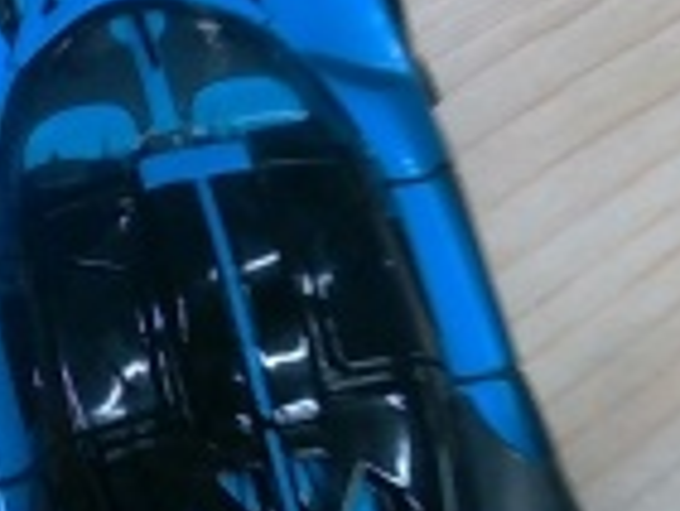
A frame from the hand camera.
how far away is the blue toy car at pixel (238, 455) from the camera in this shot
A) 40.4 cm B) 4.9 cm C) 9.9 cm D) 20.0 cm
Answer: C) 9.9 cm
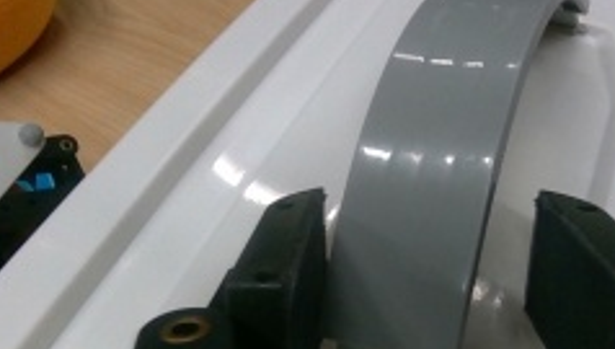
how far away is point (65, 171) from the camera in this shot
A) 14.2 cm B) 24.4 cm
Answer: B) 24.4 cm
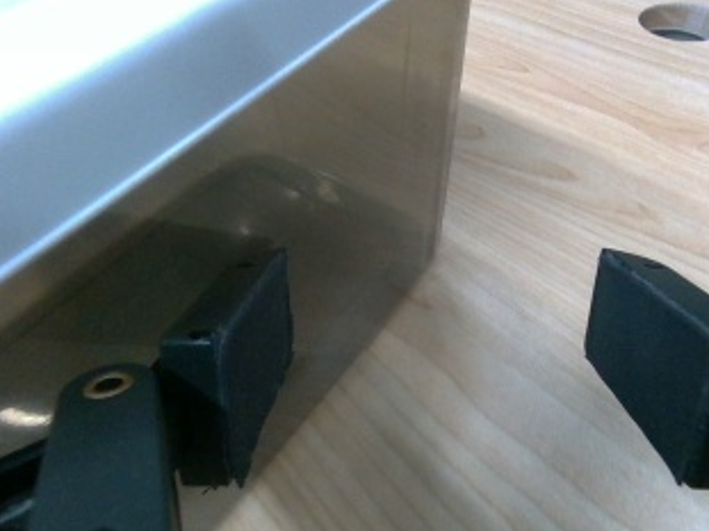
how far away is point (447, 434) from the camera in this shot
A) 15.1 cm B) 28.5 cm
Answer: A) 15.1 cm
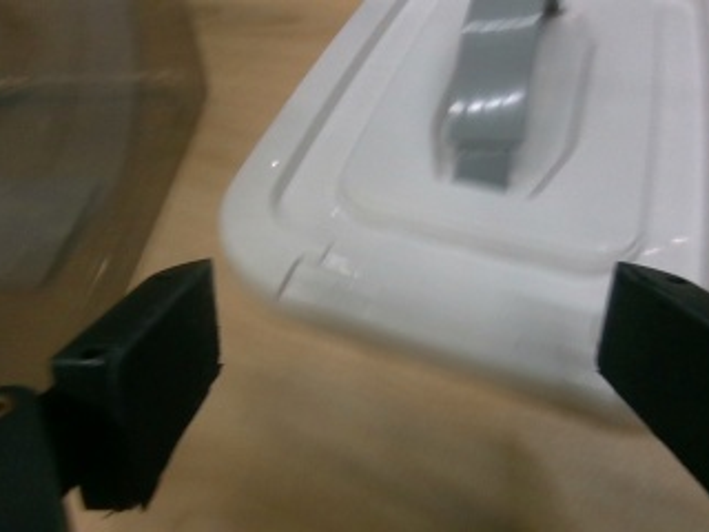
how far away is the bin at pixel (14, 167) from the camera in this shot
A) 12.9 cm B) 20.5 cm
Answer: B) 20.5 cm
